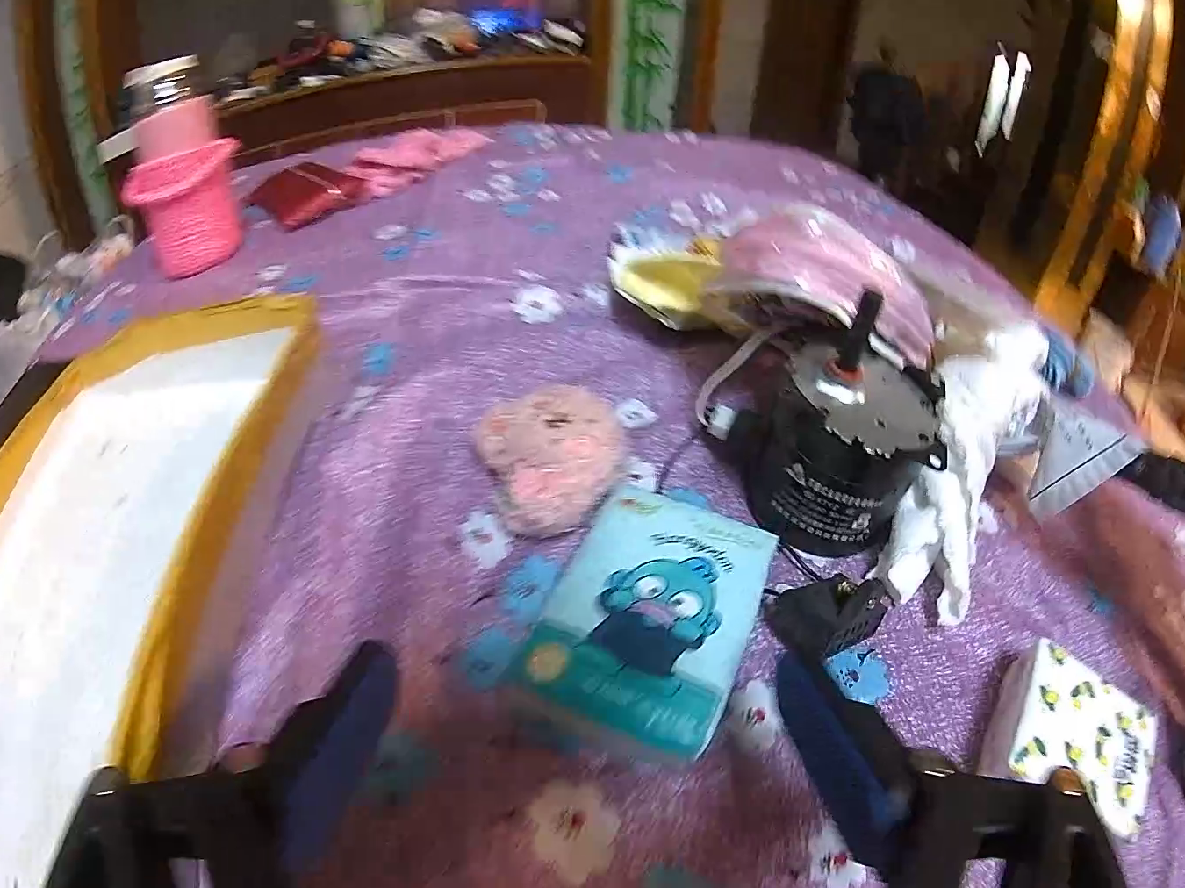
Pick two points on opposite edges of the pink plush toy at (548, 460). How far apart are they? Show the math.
Physical size ≈ 4.8 cm
Opposite edges: (494, 481), (625, 431)
Size in pixels = √((625 - 494)² + (481 - 431)²) = 140 px
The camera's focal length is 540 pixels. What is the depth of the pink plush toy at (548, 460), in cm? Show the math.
Distance = focal length × physical size / size in pixels = 540 × 4.8 / 140 = 18.5 cm
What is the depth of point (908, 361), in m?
0.172
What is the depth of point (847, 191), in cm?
52.3
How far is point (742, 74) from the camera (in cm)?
333.0
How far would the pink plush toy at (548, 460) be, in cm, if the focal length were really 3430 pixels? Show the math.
Distance = focal length × physical size / size in pixels = 3430 × 4.8 / 140 = 117.6 cm
